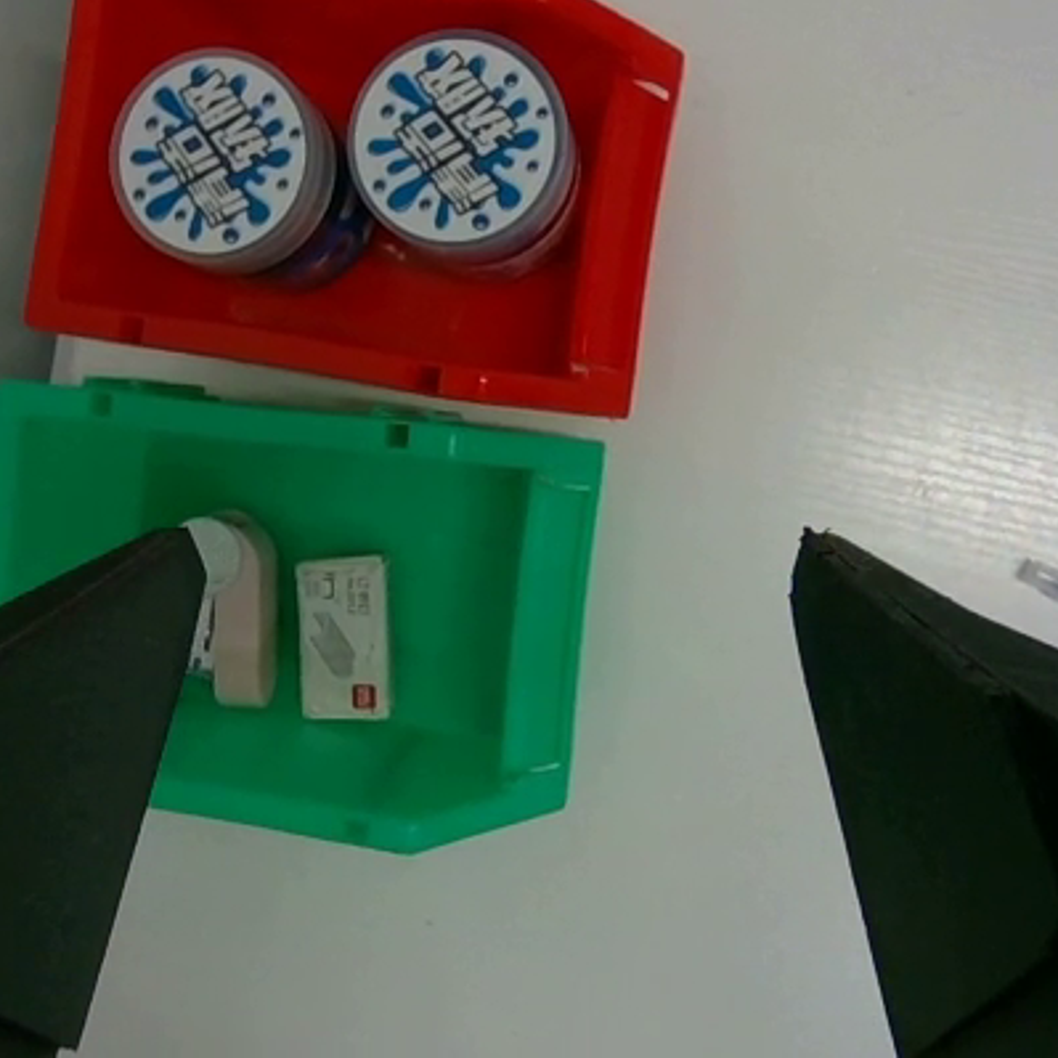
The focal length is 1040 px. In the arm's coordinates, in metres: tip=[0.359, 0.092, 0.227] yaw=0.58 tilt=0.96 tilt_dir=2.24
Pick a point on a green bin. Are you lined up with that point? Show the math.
Green bin: pixel (563, 582)
Where the gripper would land if lowered straight down: (574, 528)
Gap right in the image ≈ -0.004 m
Gap up in the image ≈ -0.017 m
Image right, in the arm's axes = (cos(yaw), sin(yaw)) = (cos(0.58), sin(0.58)) = (0.836, 0.548)
Image up, in the arm's axes = (-sin(yaw), cos(yaw)) = (-0.548, 0.836)
Move = gap right × image right + gap up × image up = -0.004 × (0.836, 0.548) + (-0.017) × (-0.548, 0.836) = (0.006, -0.016) m
Target = tip + move = (0.359, 0.092) + (0.006, -0.016) = (0.365, 0.076) m
Distance to move = √(0.006² + (-0.016)²) = 0.017 m
Lined up (within 0.02 m)? 0.017 < 0.02, so yes
